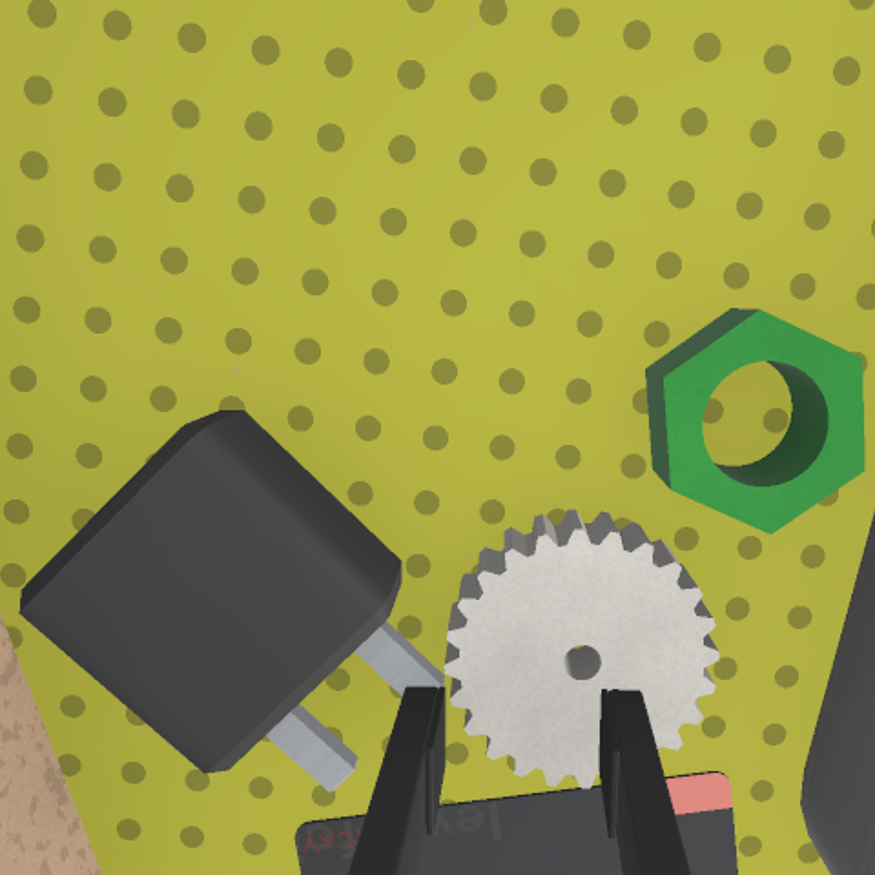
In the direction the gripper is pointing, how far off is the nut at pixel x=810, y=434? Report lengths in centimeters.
0.8
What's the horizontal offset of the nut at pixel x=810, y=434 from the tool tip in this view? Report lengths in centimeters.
right 4.9
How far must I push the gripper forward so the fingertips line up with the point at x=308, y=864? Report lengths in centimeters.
1.2
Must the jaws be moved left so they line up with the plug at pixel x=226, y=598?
Yes
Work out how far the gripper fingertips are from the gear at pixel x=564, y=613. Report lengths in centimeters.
2.1
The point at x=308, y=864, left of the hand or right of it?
left
